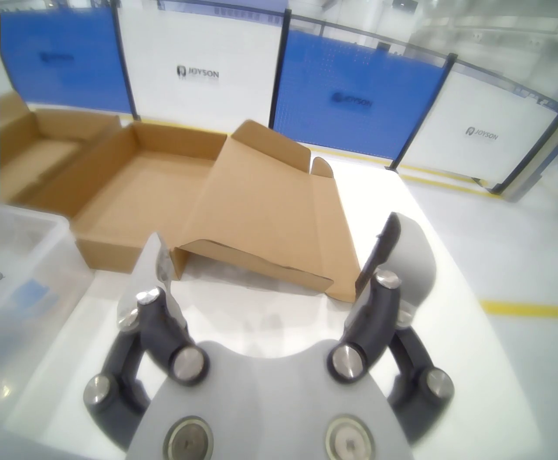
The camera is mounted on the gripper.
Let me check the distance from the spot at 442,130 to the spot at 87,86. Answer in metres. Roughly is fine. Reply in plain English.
Measured point to point, the spot at 442,130 and the spot at 87,86 are 3.9 metres apart.

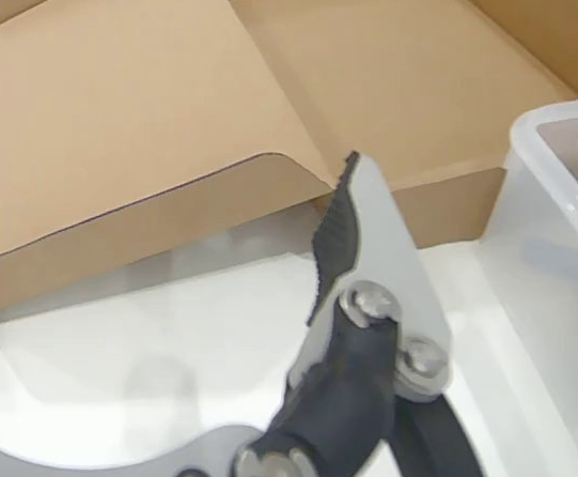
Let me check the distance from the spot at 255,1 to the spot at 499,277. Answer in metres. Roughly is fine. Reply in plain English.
Measured point to point, the spot at 255,1 and the spot at 499,277 are 0.3 metres apart.

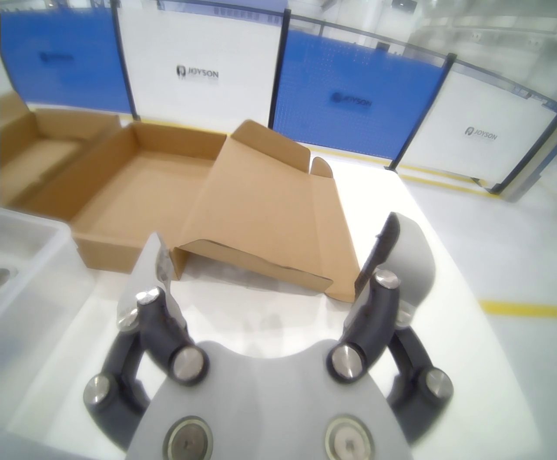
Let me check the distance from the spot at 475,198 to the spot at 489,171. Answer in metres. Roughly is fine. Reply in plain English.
Measured point to point, the spot at 475,198 and the spot at 489,171 are 0.5 metres apart.

